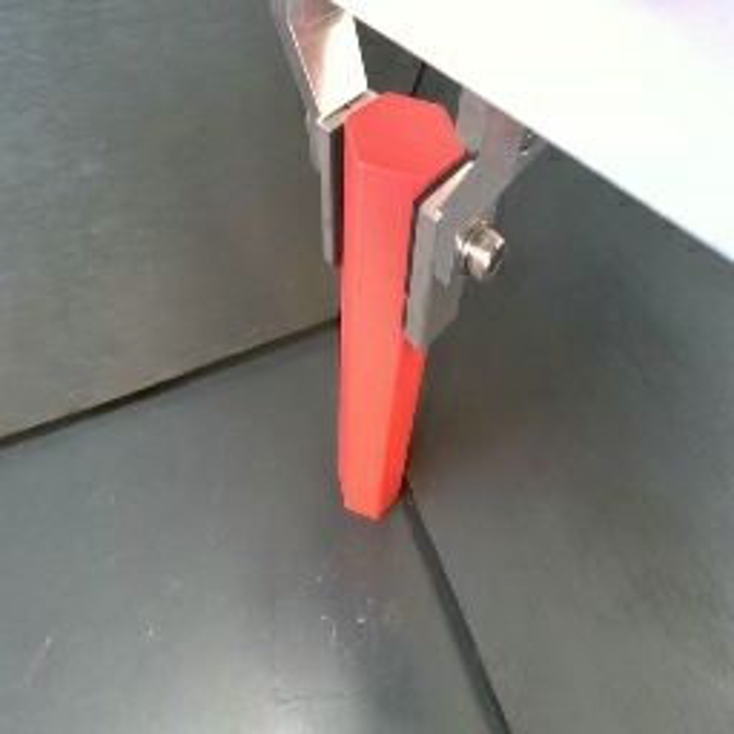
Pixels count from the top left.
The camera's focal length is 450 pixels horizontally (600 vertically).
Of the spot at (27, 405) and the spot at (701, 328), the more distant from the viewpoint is the spot at (27, 405).
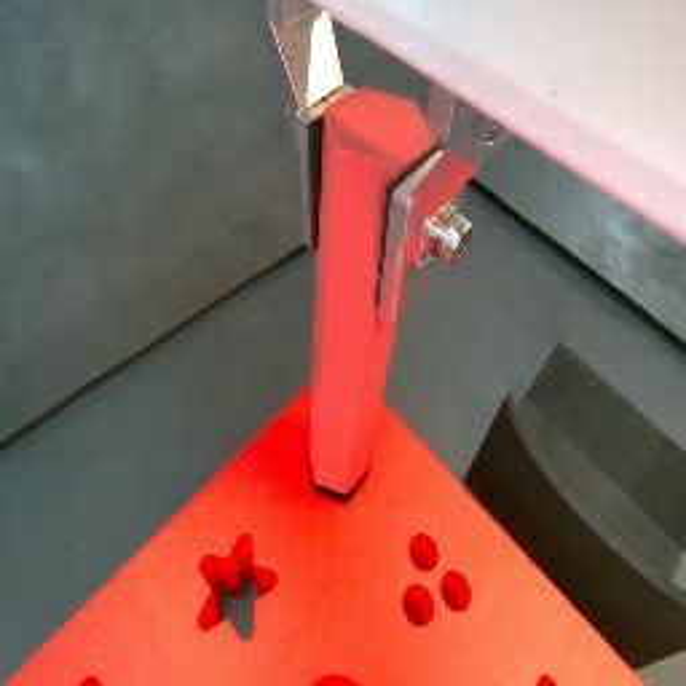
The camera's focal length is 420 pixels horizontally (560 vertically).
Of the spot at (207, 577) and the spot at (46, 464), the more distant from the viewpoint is the spot at (46, 464).
